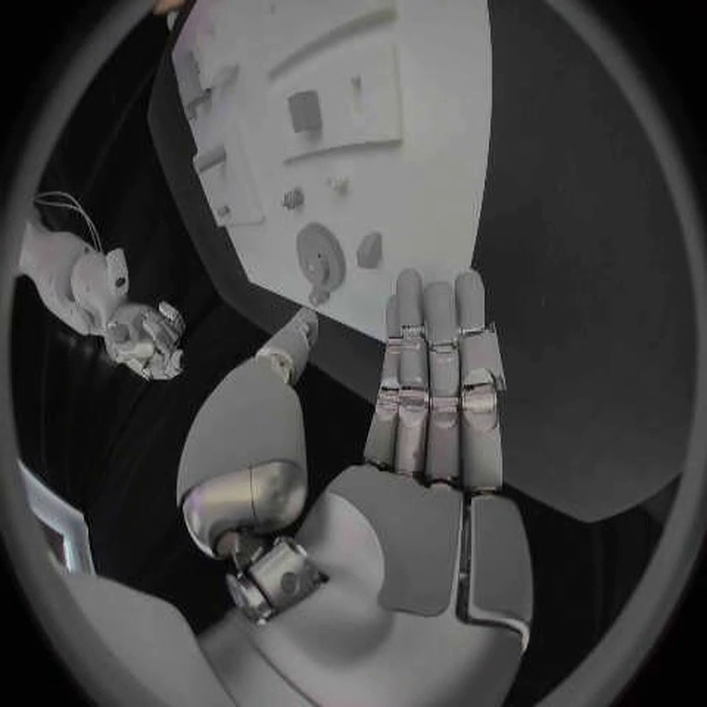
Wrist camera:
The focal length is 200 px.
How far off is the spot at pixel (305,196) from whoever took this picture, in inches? about 6.3 inches
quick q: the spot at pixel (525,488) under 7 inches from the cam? no
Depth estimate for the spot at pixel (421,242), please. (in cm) about 13.5 centimetres
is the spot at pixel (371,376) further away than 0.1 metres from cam yes
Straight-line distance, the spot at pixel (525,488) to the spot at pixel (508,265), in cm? about 30.7 centimetres
